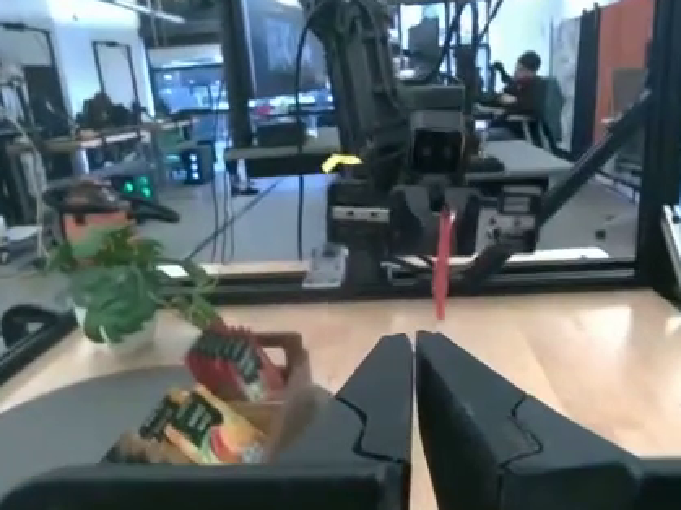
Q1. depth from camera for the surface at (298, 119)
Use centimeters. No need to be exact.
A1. 121

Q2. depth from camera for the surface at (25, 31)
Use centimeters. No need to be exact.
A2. 445

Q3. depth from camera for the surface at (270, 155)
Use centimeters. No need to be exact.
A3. 119

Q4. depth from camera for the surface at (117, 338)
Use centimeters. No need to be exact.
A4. 51

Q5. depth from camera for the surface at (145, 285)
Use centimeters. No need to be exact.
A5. 55

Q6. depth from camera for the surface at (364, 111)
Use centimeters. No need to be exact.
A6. 56

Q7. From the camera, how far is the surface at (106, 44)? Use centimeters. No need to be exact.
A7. 484

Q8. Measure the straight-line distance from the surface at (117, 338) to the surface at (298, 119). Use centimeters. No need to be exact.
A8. 81

